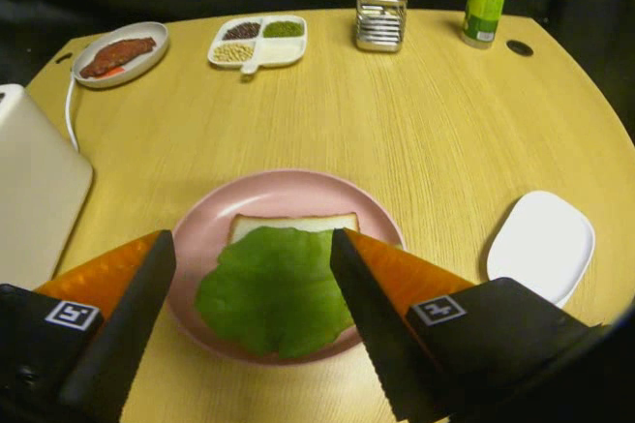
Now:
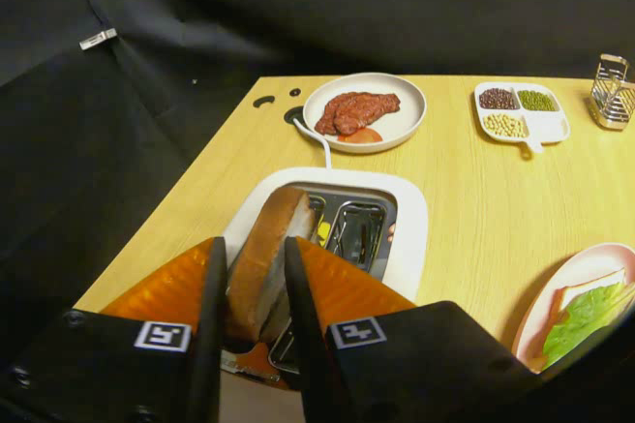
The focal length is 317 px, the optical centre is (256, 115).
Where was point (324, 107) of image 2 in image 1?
[95, 55]
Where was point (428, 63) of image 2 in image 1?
[201, 9]
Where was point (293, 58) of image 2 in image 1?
[91, 20]
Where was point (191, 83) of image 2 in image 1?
[24, 51]
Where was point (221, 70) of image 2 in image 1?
[43, 37]
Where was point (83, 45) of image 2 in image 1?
out of view
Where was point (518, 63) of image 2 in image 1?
out of view
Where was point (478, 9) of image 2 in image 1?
out of view
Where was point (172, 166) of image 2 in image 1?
hidden
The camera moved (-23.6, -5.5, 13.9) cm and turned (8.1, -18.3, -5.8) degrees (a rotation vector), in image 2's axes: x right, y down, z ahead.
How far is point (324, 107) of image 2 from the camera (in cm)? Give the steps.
In image 1: (95, 55)
Lens distortion: too large to triangulate
Depth: about 53.6 cm
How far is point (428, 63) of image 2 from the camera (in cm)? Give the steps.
In image 1: (201, 9)
Lens distortion: too large to triangulate
Depth: about 57.9 cm
